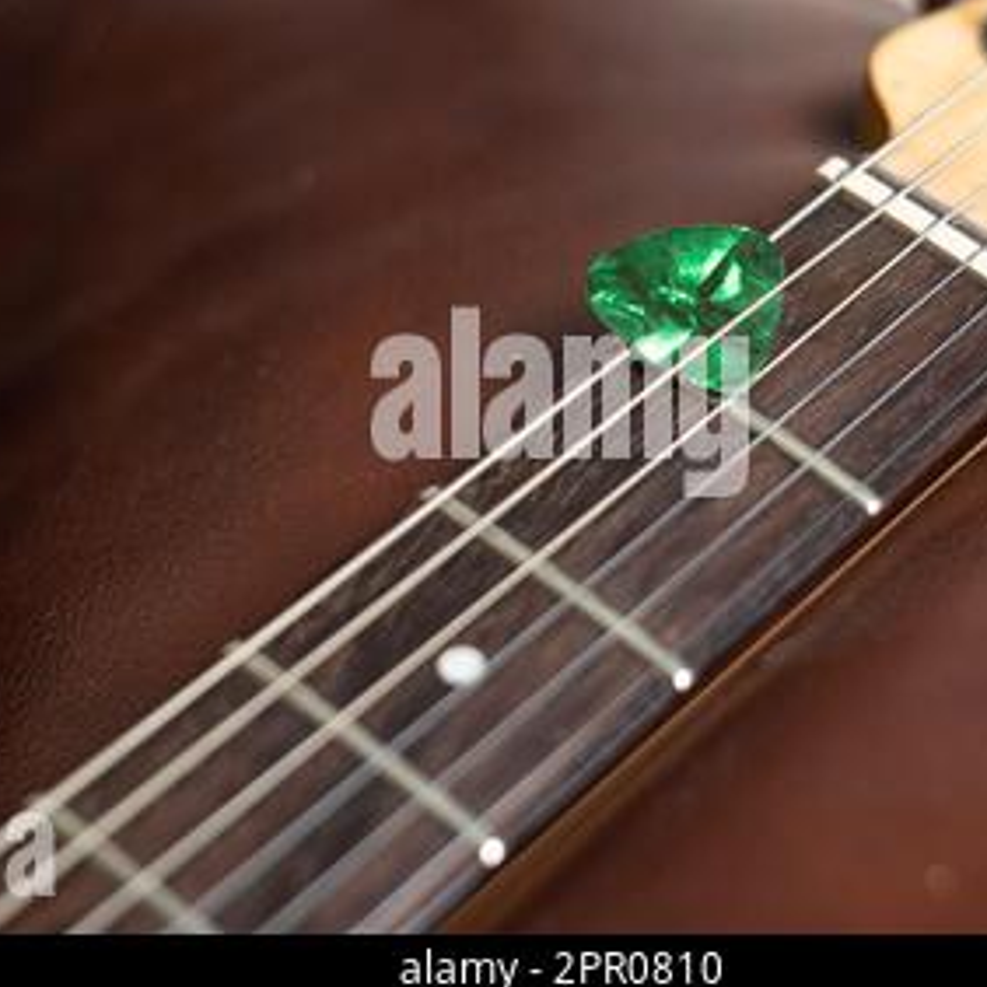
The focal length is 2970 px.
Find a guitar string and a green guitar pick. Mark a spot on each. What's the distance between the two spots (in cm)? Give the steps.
Guitar string: at (341, 575), depth ~ 37.3 cm
Green guitar pick: at (691, 299), depth ~ 39.6 cm
Offset in the image plane ~ 5.8 cm
Depth offset = 39.6 - 37.3 = 2.3 cm
Distance = sqrt(offset in the image plane**2 + depth offset**2) = sqrt(5.8**2 + 2.3**2) = 6.2 cm
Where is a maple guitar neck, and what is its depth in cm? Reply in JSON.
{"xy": [533, 624], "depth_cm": 36.5}
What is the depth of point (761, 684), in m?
0.38
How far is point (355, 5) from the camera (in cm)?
47.7
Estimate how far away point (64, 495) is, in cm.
41.4
